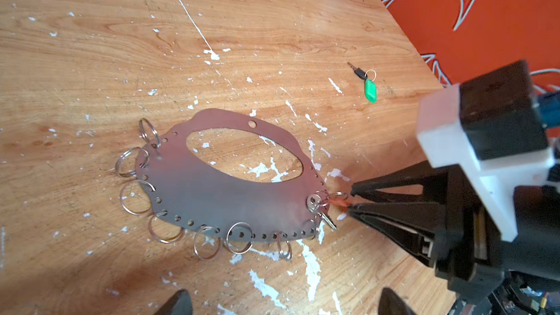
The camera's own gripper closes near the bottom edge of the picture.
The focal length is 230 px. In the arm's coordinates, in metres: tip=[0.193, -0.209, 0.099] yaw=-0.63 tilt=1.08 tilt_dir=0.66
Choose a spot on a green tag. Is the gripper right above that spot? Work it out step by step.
Green tag: at (369, 86)
Where the gripper would land: (228, 307)
Offset right in the image ≈ 0.196 m
Offset up in the image ≈ 0.301 m
Image right, in the arm's axes = (cos(yaw), sin(yaw)) = (cos(-0.63), sin(-0.63)) = (0.808, -0.589)
Image up, in the arm's axes = (-sin(yaw), cos(yaw)) = (0.589, 0.808)
Move = offset right × image right + offset up × image up = 0.196 × (0.808, -0.589) + 0.301 × (0.589, 0.808) = (0.336, 0.128) m
New position = tip + move = (0.193, -0.209) + (0.336, 0.128) = (0.529, -0.081) m
Distance to move = √(0.336² + 0.128²) = 0.360 m
Lined up (within 0.02 m)? 0.360 ≥ 0.02, so no
